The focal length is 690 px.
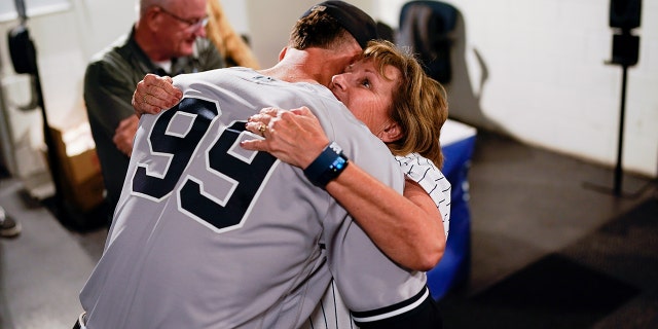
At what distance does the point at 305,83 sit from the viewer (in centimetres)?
145

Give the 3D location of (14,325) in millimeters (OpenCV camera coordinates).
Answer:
(-1401, 718, 3061)

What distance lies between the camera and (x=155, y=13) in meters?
2.51

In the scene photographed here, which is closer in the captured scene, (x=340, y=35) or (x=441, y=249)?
(x=441, y=249)

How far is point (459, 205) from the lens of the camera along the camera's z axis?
9.48 feet

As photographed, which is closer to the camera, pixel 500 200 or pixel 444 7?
pixel 500 200

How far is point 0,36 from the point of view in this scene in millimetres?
4277

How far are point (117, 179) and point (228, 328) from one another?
1204 mm

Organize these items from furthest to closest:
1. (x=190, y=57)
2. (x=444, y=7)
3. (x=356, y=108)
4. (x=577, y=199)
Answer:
(x=444, y=7) → (x=577, y=199) → (x=190, y=57) → (x=356, y=108)

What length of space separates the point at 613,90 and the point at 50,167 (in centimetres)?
348

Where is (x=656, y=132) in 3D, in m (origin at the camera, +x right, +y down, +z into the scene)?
(1.98, -0.20, 4.16)

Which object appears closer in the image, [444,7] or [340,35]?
[340,35]

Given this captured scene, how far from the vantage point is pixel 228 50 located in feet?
10.0

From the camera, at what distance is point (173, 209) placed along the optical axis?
1.26 m

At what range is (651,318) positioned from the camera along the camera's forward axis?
2.82m

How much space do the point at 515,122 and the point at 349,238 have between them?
3.96m

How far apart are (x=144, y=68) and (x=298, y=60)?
3.52 ft

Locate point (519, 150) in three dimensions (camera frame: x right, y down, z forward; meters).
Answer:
(1.34, -0.10, 4.83)

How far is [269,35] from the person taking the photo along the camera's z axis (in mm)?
4617

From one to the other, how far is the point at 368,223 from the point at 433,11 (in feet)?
13.1

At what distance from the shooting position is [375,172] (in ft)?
4.21

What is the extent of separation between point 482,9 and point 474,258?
2.25 metres

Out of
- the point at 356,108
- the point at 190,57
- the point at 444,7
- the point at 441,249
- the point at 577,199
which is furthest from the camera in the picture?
the point at 444,7
